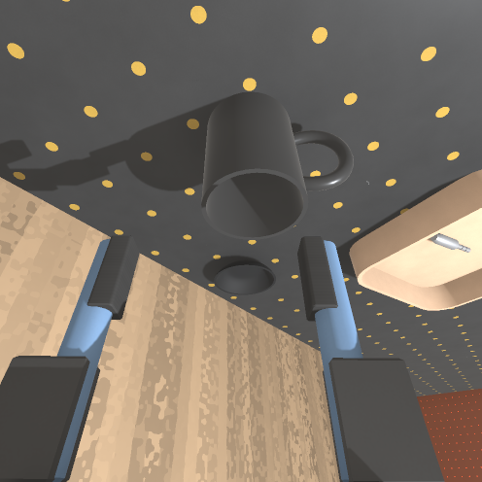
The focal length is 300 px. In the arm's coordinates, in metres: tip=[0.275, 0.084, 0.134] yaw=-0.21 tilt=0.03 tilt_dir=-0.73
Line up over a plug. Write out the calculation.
Plug: at (448, 242)
Spot straight below the gripper: (222, 93)
Error right in the image ≈ 0.259 m
Error up in the image ≈ -0.180 m
Image right, in the arm's axes = (cos(yaw), sin(yaw)) = (cos(-0.21), sin(-0.21)) = (0.978, -0.208)
Image up, in the arm's axes = (-sin(yaw), cos(yaw)) = (0.208, 0.978)
Move = error right × image right + error up × image up = 0.259 × (0.978, -0.208) + (-0.180) × (0.208, 0.978) = (0.216, -0.230) m
Goal = tip + move = (0.275, 0.084) + (0.216, -0.230) = (0.491, -0.146) m
Length of the move = √(0.216² + (-0.230)²) = 0.316 m
Lined up to begin with (within 0.02 m)? 0.316 ≥ 0.02, so no
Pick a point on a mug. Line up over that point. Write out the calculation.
Mug: at (260, 148)
Spot straight below the gripper: (222, 93)
Error right in the image ≈ 0.024 m
Error up in the image ≈ 0.001 m
Image right, in the arm's axes = (cos(yaw), sin(yaw)) = (cos(-0.21), sin(-0.21)) = (0.978, -0.208)
Image up, in the arm's axes = (-sin(yaw), cos(yaw)) = (0.208, 0.978)
Move = error right × image right + error up × image up = 0.024 × (0.978, -0.208) + 0.001 × (0.208, 0.978) = (0.024, -0.004) m
Goal = tip + move = (0.275, 0.084) + (0.024, -0.004) = (0.299, 0.080) m
Length of the move = √(0.024² + (-0.004)²) = 0.024 m
Lined up to begin with (within 0.02 m)? 0.024 ≥ 0.02, so no
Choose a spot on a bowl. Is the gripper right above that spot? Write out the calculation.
Bowl: at (245, 277)
Spot straight below the gripper: (222, 93)
Error right in the image ≈ 0.022 m
Error up in the image ≈ -0.275 m
Image right, in the arm's axes = (cos(yaw), sin(yaw)) = (cos(-0.21), sin(-0.21)) = (0.978, -0.208)
Image up, in the arm's axes = (-sin(yaw), cos(yaw)) = (0.208, 0.978)
Move = error right × image right + error up × image up = 0.022 × (0.978, -0.208) + (-0.275) × (0.208, 0.978) = (-0.036, -0.274) m
Goal = tip + move = (0.275, 0.084) + (-0.036, -0.274) = (0.239, -0.190) m
Length of the move = √((-0.036)² + (-0.274)²) = 0.276 m
Lined up (within 0.02 m)? 0.276 ≥ 0.02, so no
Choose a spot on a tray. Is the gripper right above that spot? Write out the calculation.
Tray: at (437, 265)
Spot straight below the gripper: (222, 93)
Error right in the image ≈ 0.288 m
Error up in the image ≈ -0.253 m
Image right, in the arm's axes = (cos(yaw), sin(yaw)) = (cos(-0.21), sin(-0.21)) = (0.978, -0.208)
Image up, in the arm's axes = (-sin(yaw), cos(yaw)) = (0.208, 0.978)
Move = error right × image right + error up × image up = 0.288 × (0.978, -0.208) + (-0.253) × (0.208, 0.978) = (0.229, -0.307) m
Goal = tip + move = (0.275, 0.084) + (0.229, -0.307) = (0.504, -0.223) m
Length of the move = √(0.229² + (-0.307)²) = 0.383 m
Lined up (within 0.02 m)? 0.383 ≥ 0.02, so no
